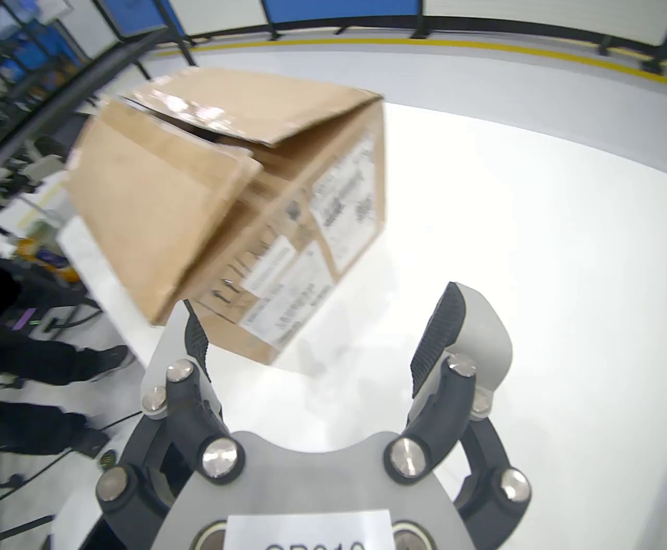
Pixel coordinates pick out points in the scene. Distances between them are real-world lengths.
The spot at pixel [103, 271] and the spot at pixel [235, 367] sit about 0.341 metres from each other.
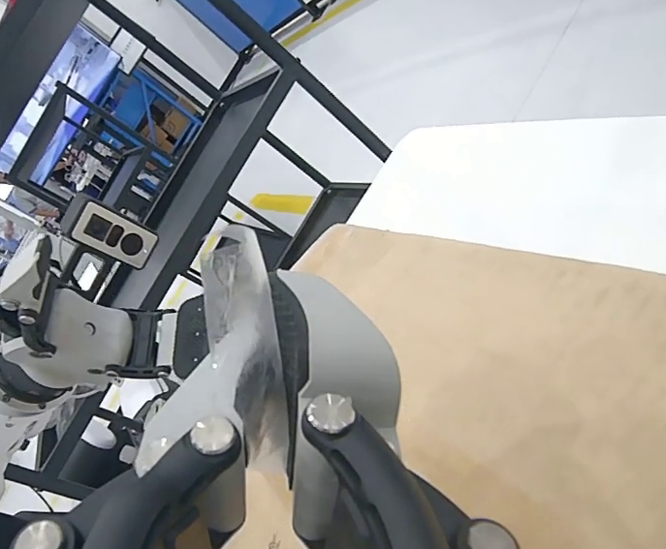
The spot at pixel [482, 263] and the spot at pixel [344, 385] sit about 0.148 metres from each other.
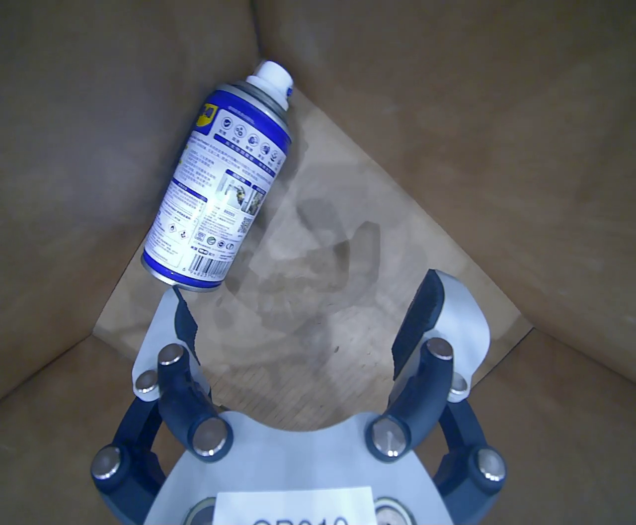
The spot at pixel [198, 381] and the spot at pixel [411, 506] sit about 0.067 metres from each other.
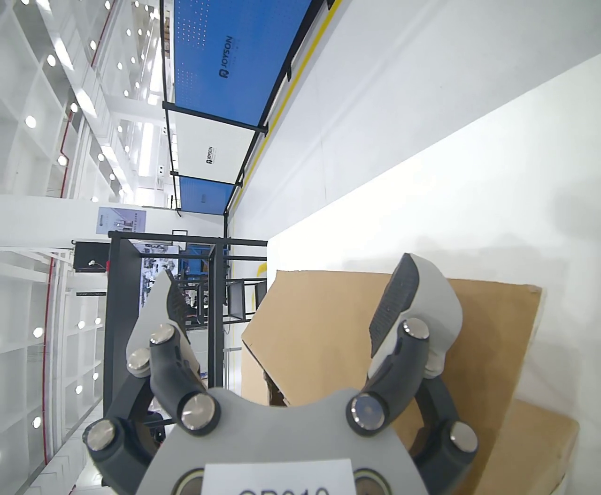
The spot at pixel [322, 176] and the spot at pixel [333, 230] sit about 1.367 metres from each other.
